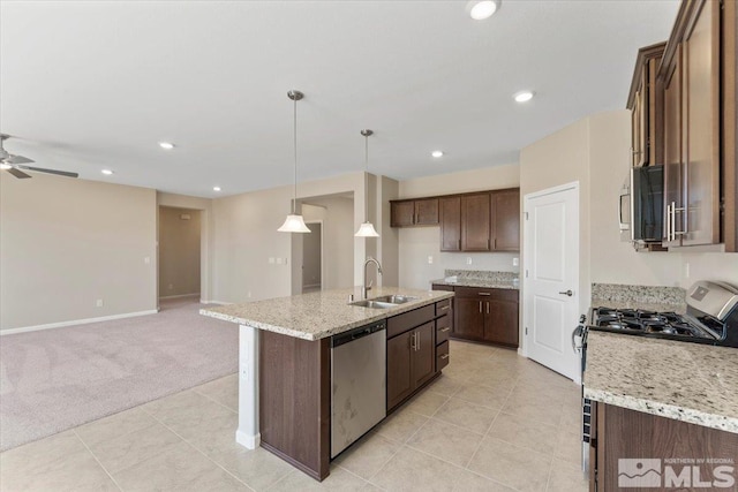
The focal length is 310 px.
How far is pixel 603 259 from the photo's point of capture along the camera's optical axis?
2947mm

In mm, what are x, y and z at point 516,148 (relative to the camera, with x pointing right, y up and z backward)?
(1883, 1255, -3920)

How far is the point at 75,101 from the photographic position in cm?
269

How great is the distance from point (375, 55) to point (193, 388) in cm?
343

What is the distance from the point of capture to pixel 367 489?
1.78 metres

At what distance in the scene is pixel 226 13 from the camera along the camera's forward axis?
5.52 ft

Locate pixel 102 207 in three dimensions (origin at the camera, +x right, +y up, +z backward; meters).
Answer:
(-5.18, 0.74, -5.93)

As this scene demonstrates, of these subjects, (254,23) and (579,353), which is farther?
(579,353)

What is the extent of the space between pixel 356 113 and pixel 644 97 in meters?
2.11

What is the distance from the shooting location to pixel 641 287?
2793 millimetres

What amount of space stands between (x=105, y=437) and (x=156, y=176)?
15.0 feet

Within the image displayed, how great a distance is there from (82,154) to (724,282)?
6.61m

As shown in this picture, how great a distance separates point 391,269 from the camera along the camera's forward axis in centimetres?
552

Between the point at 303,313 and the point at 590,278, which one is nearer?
the point at 303,313

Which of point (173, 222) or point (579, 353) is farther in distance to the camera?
point (173, 222)

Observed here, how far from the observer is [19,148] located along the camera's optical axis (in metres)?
3.85

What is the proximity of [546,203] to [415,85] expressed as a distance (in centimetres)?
218

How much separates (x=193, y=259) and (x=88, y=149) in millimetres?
5658

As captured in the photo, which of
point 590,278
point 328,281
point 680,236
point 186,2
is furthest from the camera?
point 328,281

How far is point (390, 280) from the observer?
549 centimetres

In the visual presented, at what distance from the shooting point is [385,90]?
251 cm

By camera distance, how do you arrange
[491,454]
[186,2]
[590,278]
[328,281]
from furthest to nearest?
[328,281] → [590,278] → [491,454] → [186,2]

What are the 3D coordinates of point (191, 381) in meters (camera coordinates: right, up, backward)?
(-1.87, -1.44, -3.24)
